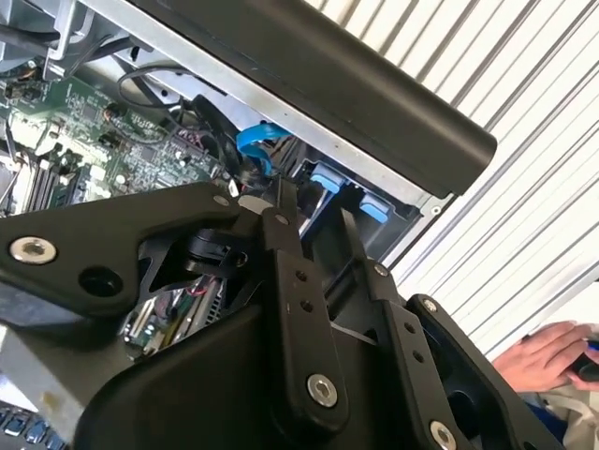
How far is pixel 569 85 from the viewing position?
0.301m

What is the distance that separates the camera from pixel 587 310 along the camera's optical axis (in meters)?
0.531

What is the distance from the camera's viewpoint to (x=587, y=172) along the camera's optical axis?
0.335 metres

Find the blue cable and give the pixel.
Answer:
(245, 140)

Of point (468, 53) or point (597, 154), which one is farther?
point (597, 154)

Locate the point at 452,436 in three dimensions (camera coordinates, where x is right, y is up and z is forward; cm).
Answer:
(2.9, -3.9, 6.8)

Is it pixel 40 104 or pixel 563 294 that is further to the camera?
pixel 563 294

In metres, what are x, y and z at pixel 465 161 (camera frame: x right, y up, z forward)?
(0.080, 0.029, 0.176)

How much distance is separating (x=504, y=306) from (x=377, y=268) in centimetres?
36.5

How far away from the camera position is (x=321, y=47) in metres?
0.158

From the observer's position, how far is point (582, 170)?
334 mm

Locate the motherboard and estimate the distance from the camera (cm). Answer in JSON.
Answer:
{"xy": [93, 113], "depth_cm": 33.0}

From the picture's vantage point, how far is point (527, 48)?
290 millimetres

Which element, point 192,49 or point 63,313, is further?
point 192,49

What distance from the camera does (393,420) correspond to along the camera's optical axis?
2.91 inches

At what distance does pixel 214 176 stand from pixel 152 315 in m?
0.193

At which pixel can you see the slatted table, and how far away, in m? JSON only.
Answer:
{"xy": [523, 216], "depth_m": 0.362}

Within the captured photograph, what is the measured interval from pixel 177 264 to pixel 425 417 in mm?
75

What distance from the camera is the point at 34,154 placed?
1.133 feet

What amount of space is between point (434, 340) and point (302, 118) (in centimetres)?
11.1
